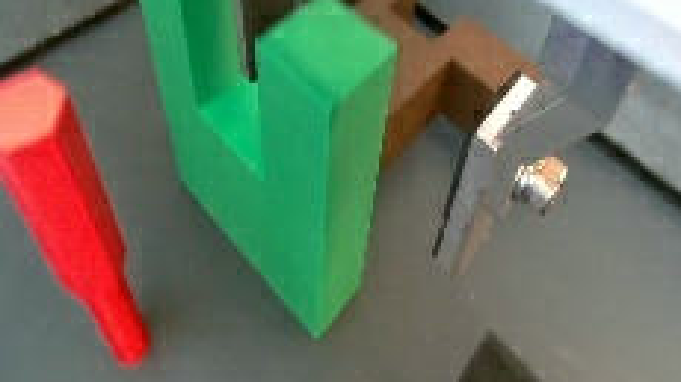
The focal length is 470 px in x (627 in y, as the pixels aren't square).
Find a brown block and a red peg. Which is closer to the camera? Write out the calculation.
Brown block: pixel (460, 75), depth ≈ 24.9 cm
Red peg: pixel (28, 125), depth ≈ 11.5 cm
Comparison: 11.5 < 24.9
Answer: red peg
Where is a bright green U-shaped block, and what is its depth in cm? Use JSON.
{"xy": [285, 164], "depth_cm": 15.3}
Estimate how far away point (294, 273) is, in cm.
18.8
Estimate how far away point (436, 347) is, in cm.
20.3
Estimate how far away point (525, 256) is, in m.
0.228
